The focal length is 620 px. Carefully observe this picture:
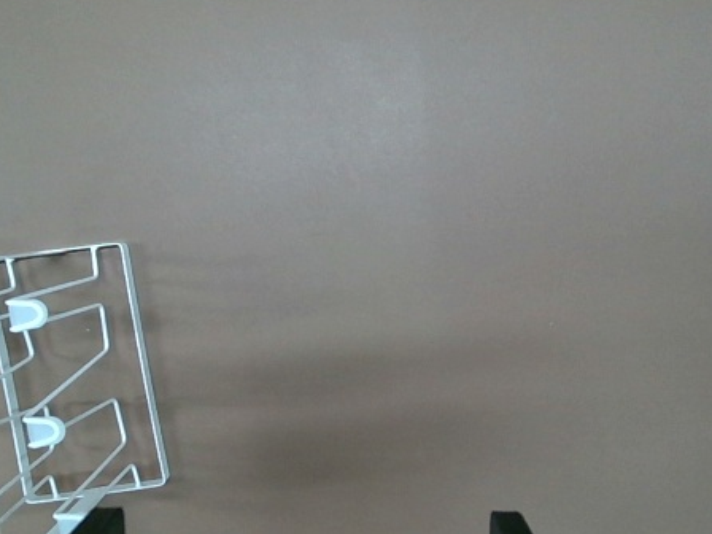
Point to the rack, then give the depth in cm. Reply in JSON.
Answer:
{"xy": [45, 394], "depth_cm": 56.0}

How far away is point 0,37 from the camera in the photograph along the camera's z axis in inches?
20.86

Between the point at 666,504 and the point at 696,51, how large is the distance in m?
0.414

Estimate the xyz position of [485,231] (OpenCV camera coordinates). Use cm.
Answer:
(11.5, -3.1, 55.1)

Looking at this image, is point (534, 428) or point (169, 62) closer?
point (169, 62)

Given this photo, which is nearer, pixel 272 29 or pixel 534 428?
pixel 272 29

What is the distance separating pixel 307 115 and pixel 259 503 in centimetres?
35.9

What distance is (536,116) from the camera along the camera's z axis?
0.542m

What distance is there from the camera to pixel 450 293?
555 mm

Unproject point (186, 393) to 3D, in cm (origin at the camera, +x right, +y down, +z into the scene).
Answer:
(-15.6, 11.6, 56.1)

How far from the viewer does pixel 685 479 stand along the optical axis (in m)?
0.575

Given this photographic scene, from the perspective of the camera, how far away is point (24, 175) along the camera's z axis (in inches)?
21.29

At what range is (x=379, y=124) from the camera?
54.1cm

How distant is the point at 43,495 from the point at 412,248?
0.413 metres

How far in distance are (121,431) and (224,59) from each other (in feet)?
1.144

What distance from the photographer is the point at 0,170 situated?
540mm

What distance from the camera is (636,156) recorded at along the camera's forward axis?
1.791ft
